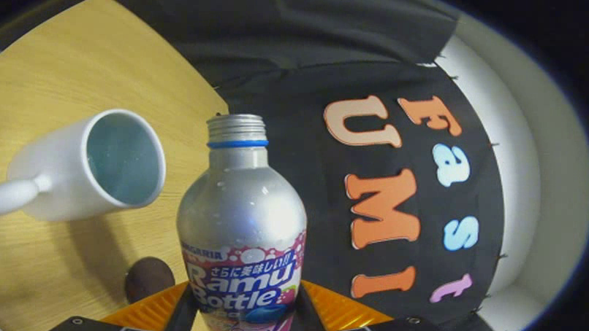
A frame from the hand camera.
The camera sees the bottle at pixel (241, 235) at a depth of 8.6 centimetres.
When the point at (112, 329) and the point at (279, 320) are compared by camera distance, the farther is the point at (279, 320).
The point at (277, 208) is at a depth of 9.5 centimetres.
